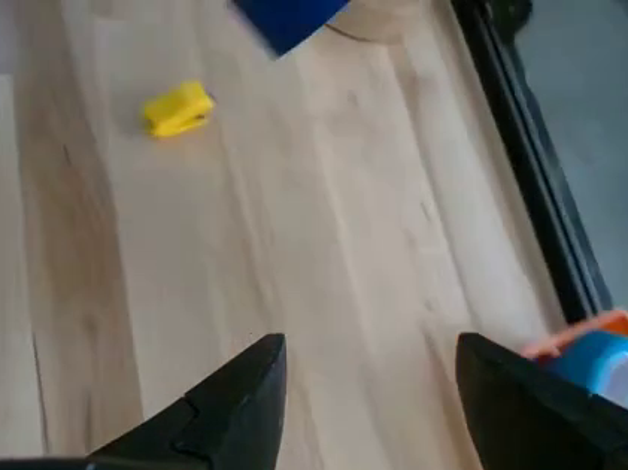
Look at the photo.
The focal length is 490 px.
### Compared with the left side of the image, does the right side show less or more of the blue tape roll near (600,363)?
more

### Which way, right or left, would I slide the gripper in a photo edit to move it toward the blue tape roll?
right

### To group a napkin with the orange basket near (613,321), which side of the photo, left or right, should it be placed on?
right

